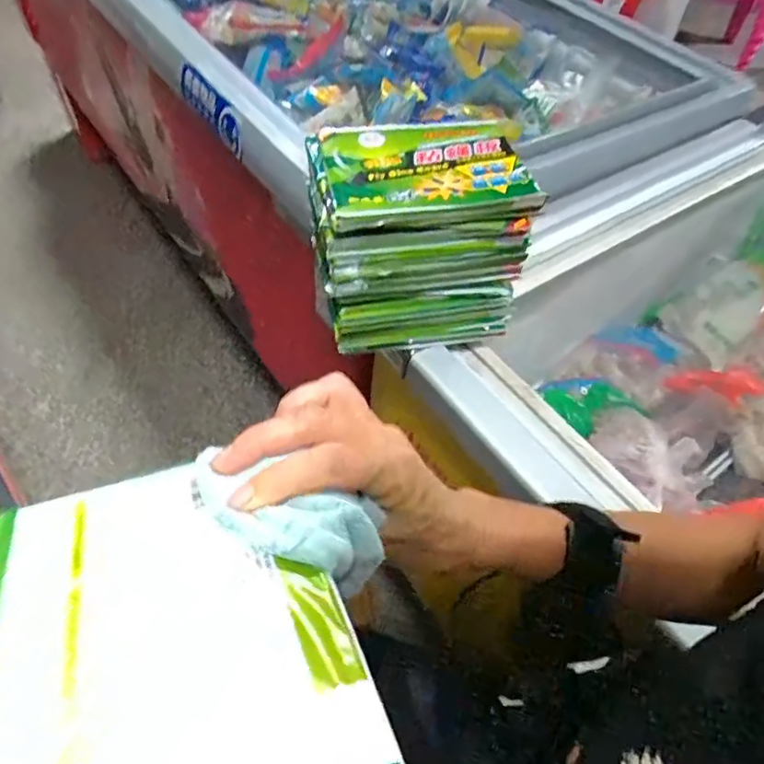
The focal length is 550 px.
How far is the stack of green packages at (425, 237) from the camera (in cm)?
52.7
